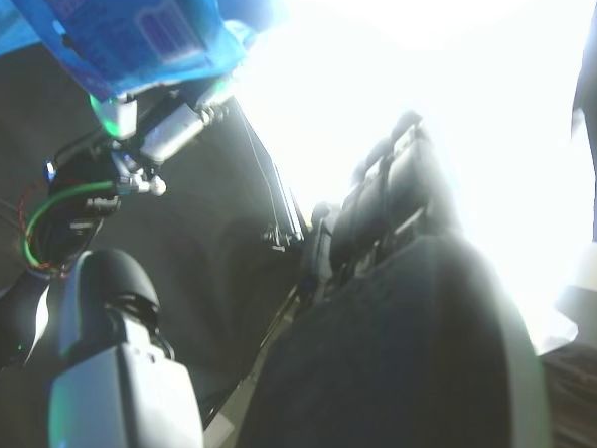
How big is the depth gap between the surface at (204, 411) and the surface at (27, 6) in centimetres? 74.7
The surface at (203, 402) vs the surface at (229, 43): is the first one farther from the camera? yes
Say whether the surface at (553, 318) is located less than 80 cm from the camera that shot this. yes
How far does the surface at (27, 6) sit from the surface at (204, 411) in centimetres? 100.4
Please verify whether the lens is less than 10 cm from the surface at (220, 39). no
